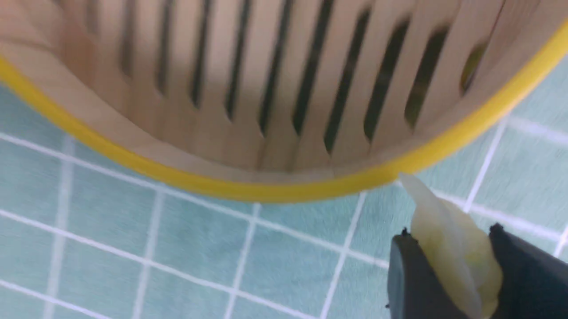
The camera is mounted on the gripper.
- camera to the pale dumpling at x=452, y=253 distance pls
Use cm. Leave out the unit.
= 10.3
- How far back from the lens is the spot at pixel x=222, y=252 (cm)? Leave out the unit.
= 21.0
- i need the depth for the spot at pixel x=55, y=211
Use cm. Leave out the unit.
= 21.3
- Looking at this photo, what's the depth of the spot at pixel x=155, y=210 (cm)? Leave out the unit.
= 20.7
